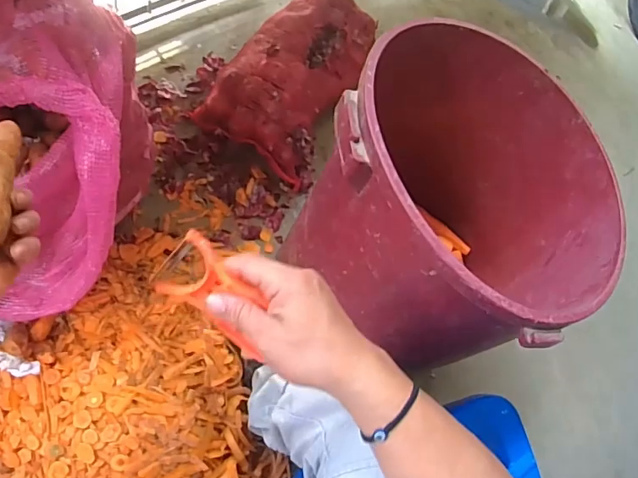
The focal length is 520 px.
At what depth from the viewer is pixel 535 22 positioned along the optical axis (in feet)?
6.142

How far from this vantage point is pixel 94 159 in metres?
0.575

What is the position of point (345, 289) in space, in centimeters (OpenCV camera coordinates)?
(3.7, 6.6, 69.9)

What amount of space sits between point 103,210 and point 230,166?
0.500m

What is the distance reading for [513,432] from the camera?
2.215 feet

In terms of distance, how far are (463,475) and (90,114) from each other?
0.545 m

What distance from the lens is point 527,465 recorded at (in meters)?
0.666

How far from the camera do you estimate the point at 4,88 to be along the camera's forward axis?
1.698ft

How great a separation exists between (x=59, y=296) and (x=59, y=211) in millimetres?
123

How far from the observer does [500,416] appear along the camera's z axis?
671 mm

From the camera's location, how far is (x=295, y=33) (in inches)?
47.41

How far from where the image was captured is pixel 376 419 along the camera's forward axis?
0.372m

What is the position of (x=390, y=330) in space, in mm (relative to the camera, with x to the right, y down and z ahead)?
(99, 117, 673)

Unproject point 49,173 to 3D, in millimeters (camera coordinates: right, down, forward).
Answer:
(-367, -89, 642)

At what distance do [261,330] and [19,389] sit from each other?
22.71 inches

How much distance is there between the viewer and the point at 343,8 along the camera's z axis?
1289 millimetres
